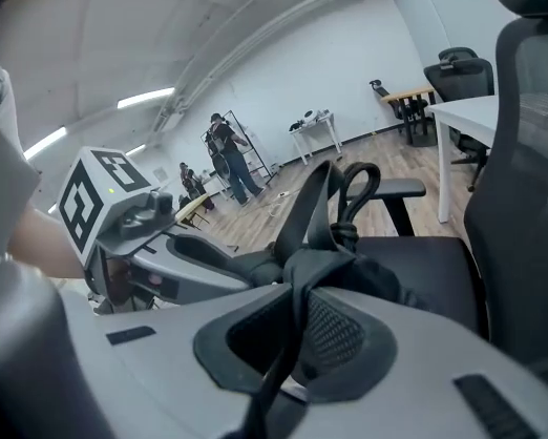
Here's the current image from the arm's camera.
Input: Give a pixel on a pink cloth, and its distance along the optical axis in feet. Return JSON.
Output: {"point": null, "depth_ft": null}
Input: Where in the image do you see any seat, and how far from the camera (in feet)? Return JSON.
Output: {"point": [431, 264], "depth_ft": 1.0}
